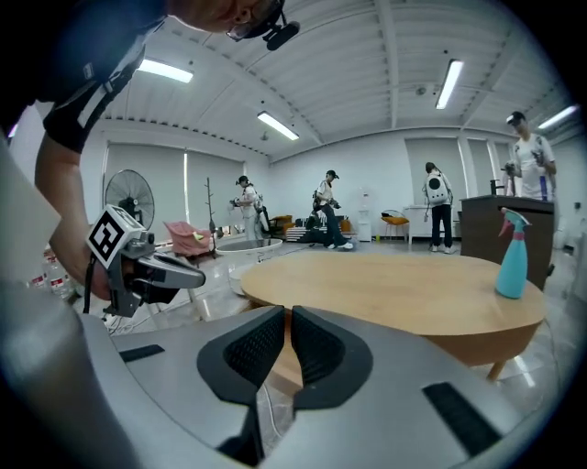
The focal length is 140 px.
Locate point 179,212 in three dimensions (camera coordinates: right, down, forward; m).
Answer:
(-2.377, -0.578, 2.515)

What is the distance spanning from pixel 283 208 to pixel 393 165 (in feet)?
10.726

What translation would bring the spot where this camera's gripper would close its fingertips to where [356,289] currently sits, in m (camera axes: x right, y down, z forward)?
(0.175, 0.076, 0.211)

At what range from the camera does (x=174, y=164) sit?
7.497 ft

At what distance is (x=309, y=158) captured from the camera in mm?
3683

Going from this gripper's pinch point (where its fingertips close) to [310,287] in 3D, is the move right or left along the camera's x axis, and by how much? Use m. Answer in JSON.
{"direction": "right", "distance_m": 0.064}

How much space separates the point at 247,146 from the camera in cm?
341.2

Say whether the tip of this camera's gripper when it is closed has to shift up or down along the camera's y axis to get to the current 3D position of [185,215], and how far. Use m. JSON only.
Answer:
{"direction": "up", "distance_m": 0.564}

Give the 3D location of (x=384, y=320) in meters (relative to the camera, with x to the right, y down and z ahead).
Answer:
(0.170, 0.146, 0.199)

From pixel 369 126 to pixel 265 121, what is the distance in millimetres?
2469

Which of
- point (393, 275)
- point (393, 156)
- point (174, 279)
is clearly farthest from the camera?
point (393, 156)

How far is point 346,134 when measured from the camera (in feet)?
9.430

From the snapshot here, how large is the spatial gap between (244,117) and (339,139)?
7.675 ft

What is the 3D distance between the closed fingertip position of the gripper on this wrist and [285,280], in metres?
0.319

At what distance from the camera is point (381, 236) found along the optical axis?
302.7 centimetres

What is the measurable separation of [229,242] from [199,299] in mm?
2367

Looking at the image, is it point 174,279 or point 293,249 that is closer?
point 174,279

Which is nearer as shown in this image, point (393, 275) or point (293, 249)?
point (393, 275)

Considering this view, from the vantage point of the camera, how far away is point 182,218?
2591 mm

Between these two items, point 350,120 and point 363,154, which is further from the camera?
point 363,154

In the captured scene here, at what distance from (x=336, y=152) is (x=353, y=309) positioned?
404.6 centimetres

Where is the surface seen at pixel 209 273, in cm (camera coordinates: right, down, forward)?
(-113.4, 49.4, 178.8)

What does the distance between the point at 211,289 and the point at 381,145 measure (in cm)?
435.4

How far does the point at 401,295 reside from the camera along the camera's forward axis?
0.255 m

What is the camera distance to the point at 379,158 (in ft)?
8.988

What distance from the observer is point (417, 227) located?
7.198ft

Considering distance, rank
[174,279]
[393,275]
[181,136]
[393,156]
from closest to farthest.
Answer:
[174,279] → [393,275] → [181,136] → [393,156]
